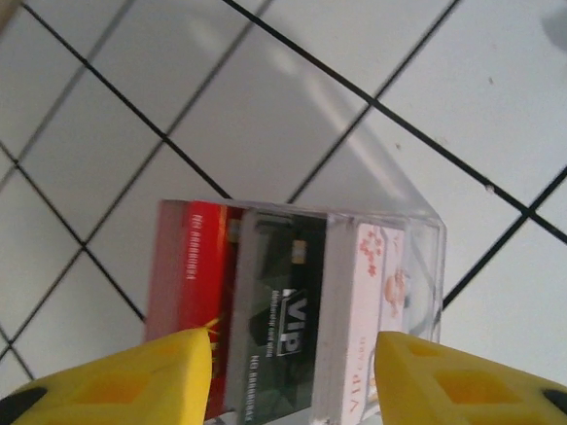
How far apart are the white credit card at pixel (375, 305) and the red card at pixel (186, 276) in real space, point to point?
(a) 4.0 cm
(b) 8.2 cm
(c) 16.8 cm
b
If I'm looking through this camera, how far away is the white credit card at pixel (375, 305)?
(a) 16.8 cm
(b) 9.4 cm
a
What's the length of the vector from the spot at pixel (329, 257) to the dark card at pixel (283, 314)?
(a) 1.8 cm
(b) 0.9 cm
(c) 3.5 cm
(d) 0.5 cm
c
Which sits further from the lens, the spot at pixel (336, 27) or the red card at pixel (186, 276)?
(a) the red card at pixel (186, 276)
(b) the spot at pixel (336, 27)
b
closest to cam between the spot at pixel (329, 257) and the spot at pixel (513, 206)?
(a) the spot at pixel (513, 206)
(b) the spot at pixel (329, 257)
b
